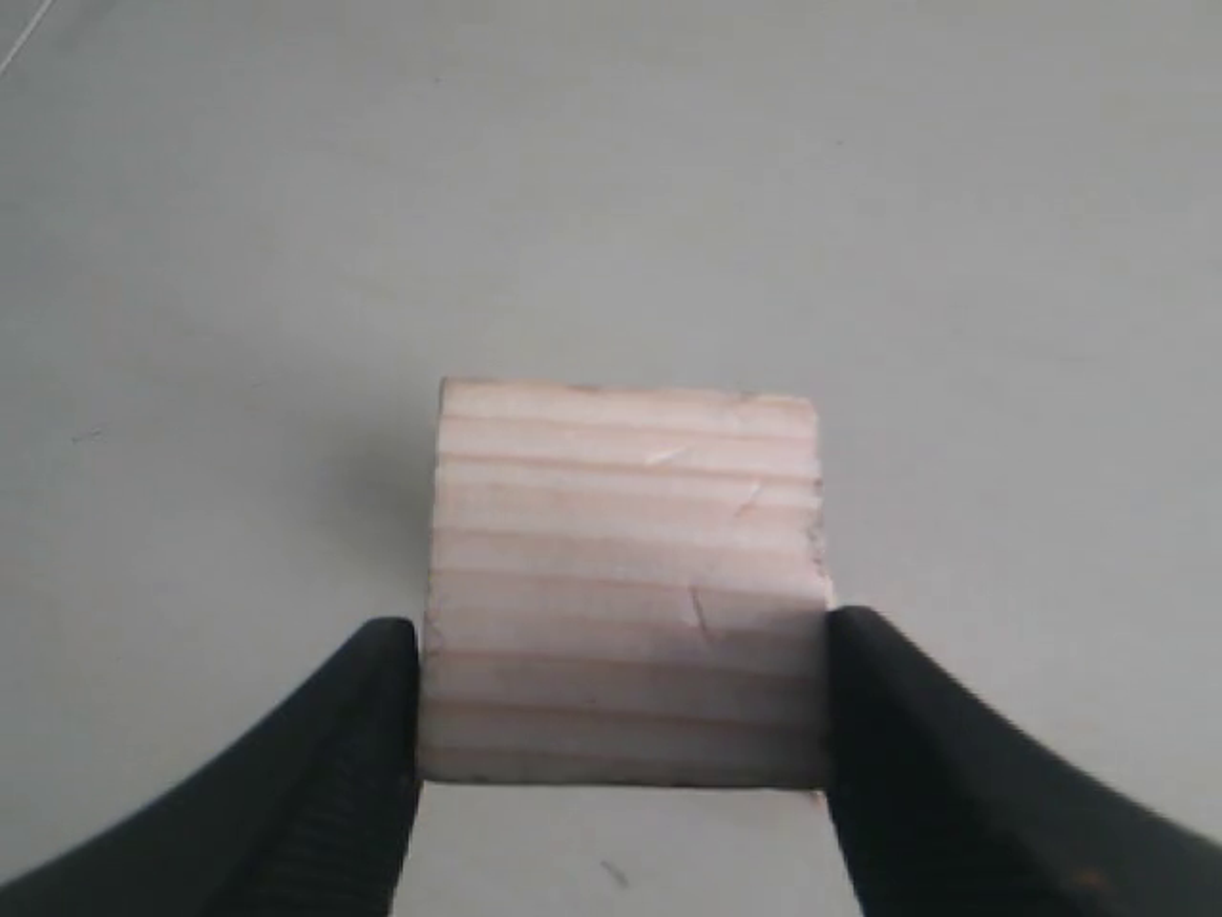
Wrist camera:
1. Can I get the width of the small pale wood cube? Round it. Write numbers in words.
two inches
